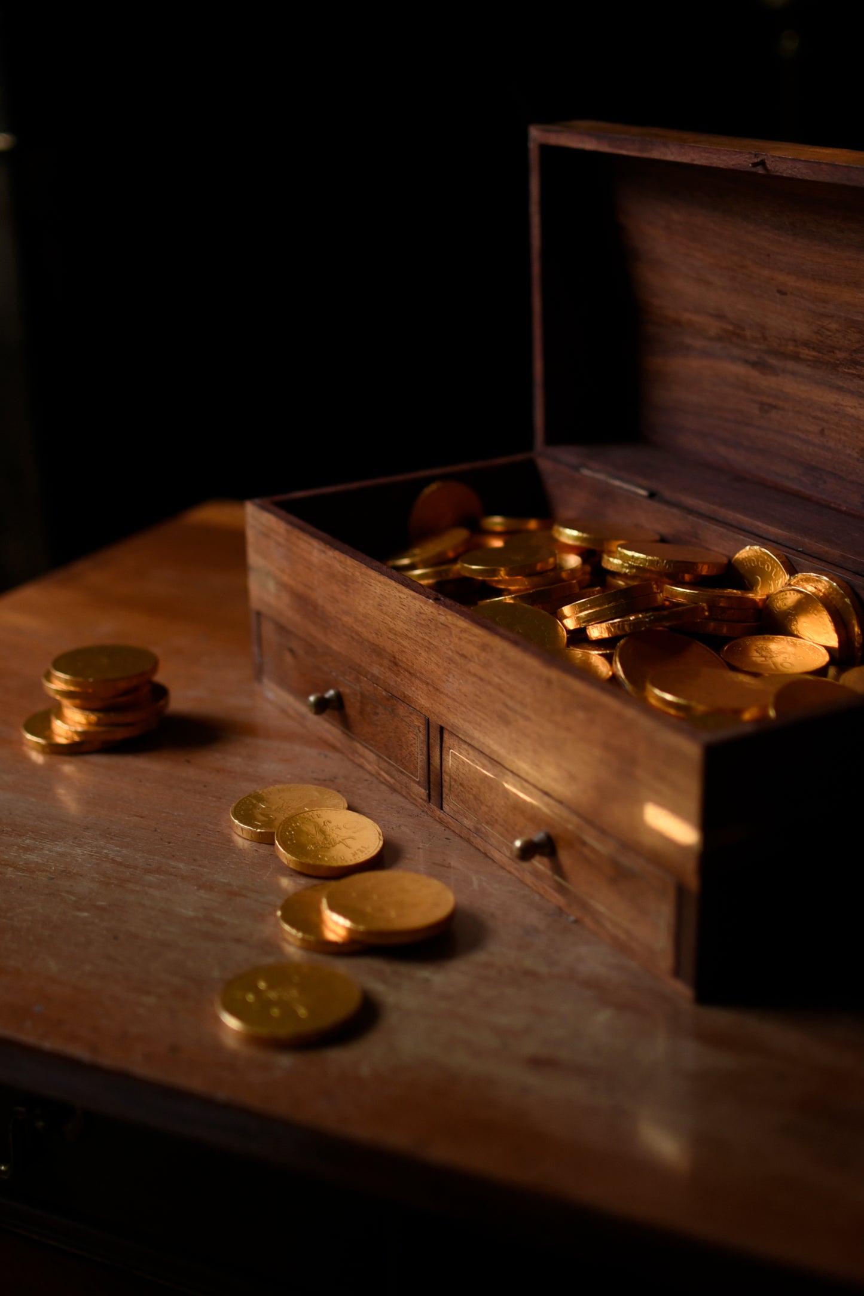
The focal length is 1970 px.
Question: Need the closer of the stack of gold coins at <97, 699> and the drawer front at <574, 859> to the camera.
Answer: The drawer front.

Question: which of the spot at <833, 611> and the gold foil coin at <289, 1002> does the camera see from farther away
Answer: The spot at <833, 611>.

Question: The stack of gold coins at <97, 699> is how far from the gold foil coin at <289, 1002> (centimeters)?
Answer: 18.7 centimeters.

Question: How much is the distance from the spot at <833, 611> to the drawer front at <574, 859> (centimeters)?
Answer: 13.8 centimeters.

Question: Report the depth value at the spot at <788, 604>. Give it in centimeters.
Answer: 63.5 centimeters.

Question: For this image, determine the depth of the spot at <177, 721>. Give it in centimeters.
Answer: 68.9 centimeters.

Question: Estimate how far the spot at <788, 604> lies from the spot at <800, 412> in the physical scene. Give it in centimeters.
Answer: 8.6 centimeters.

